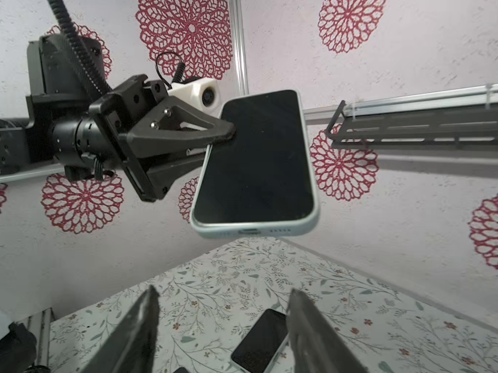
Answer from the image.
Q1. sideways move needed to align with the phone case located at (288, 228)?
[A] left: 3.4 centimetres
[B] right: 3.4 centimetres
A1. B

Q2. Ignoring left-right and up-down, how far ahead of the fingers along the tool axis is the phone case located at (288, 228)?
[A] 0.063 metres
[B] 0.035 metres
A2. B

